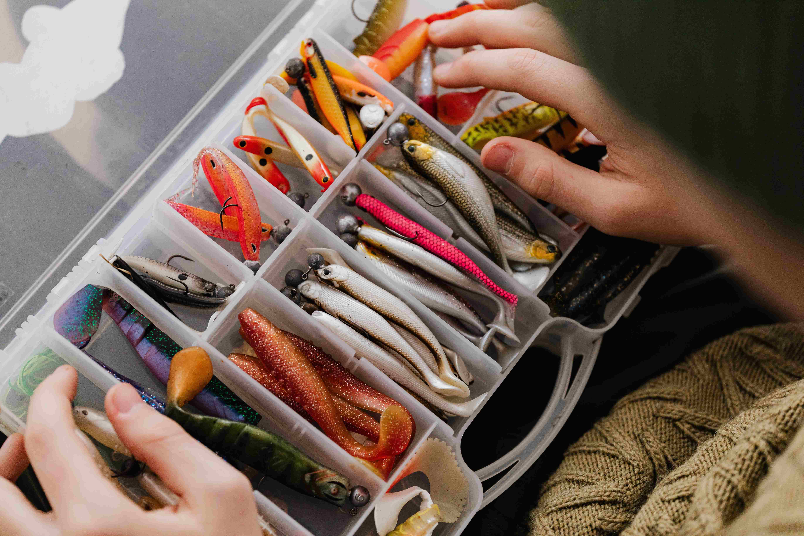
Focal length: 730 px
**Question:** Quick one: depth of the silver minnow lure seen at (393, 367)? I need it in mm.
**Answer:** 311 millimeters

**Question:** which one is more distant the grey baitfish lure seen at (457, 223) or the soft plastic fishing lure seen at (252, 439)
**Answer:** The grey baitfish lure

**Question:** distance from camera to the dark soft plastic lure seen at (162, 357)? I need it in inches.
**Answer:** 11.7 inches

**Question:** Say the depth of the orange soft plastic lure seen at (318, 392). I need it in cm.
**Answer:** 29.5 centimeters

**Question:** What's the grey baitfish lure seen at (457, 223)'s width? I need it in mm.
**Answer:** 18 millimeters

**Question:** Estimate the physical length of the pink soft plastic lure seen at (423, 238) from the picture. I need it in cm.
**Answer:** 9.1 centimeters

